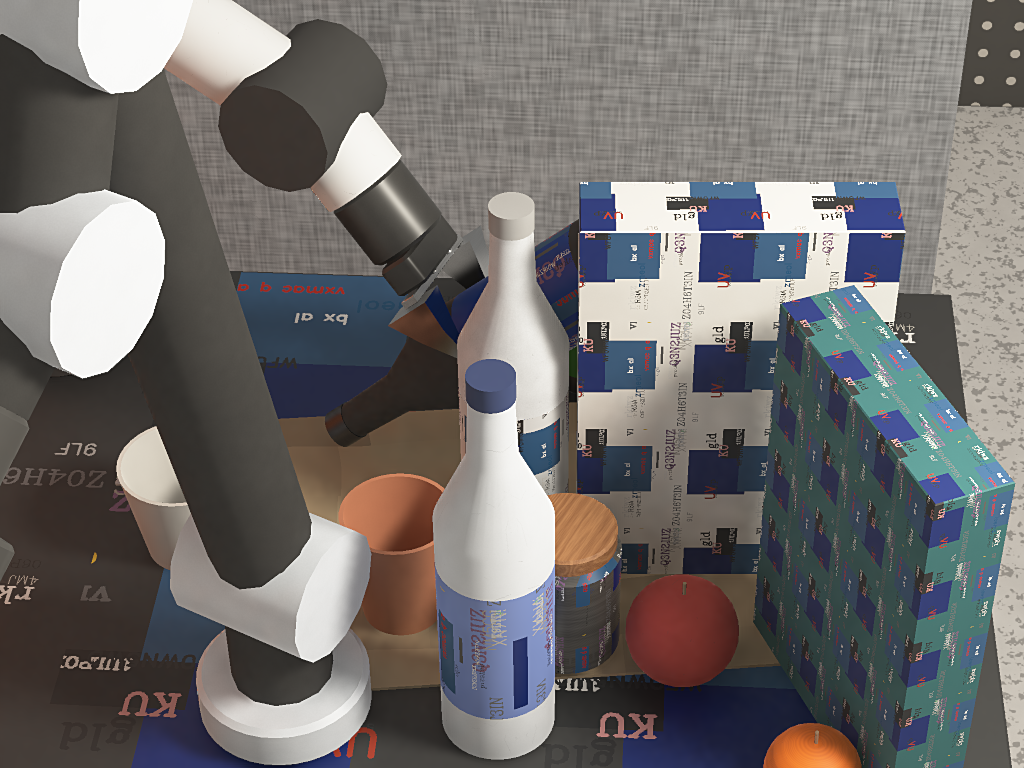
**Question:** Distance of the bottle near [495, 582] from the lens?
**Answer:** 1.38m

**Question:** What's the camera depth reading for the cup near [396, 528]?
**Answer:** 1.58m

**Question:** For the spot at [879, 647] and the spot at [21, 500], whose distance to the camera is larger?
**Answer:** the spot at [21, 500]

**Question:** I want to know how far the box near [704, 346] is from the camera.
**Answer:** 1.47m

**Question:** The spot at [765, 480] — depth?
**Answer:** 1.49m

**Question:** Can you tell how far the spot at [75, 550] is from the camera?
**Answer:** 1.64m

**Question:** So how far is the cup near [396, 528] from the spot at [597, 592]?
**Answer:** 0.17m

